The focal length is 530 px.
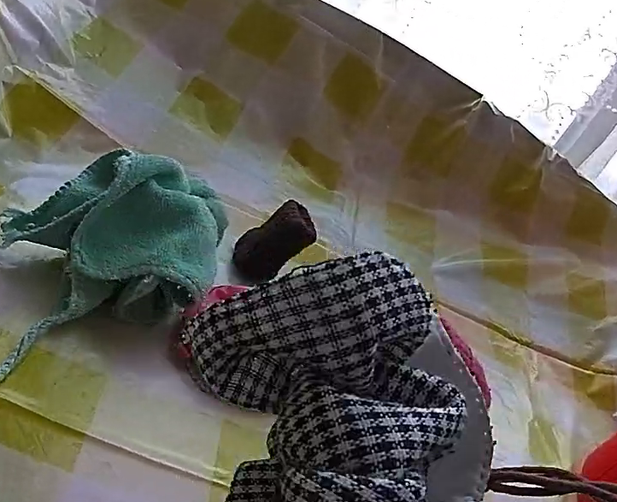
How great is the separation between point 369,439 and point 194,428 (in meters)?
0.152

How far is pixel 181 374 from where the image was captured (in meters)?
0.245

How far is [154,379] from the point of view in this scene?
0.234 metres

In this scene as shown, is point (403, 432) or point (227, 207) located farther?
point (227, 207)

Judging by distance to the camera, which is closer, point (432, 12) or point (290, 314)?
point (290, 314)

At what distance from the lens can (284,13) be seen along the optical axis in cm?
50.5

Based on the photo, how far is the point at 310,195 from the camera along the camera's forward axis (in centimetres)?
48.1

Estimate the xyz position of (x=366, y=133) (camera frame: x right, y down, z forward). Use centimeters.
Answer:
(5.8, -12.3, 53.6)

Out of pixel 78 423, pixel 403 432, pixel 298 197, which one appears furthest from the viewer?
pixel 298 197

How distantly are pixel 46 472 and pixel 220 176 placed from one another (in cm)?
29.8

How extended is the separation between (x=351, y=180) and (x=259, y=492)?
0.441 m

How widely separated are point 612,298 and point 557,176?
0.158 metres

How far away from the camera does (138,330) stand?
25.4 cm

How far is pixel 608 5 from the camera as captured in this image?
22.72 inches

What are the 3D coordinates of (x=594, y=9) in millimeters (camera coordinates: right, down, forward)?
(367, -344, 580)

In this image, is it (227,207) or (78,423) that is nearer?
(78,423)

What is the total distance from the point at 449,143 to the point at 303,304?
0.490m

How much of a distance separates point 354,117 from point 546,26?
12.32 inches

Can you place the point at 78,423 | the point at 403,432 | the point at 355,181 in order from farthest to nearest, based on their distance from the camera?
the point at 355,181, the point at 78,423, the point at 403,432

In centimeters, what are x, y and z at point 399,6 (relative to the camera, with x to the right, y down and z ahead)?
(10.9, -31.6, 61.5)

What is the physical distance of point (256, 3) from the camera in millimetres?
497

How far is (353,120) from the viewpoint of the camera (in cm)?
53.0

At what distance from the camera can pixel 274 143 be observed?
1.620ft
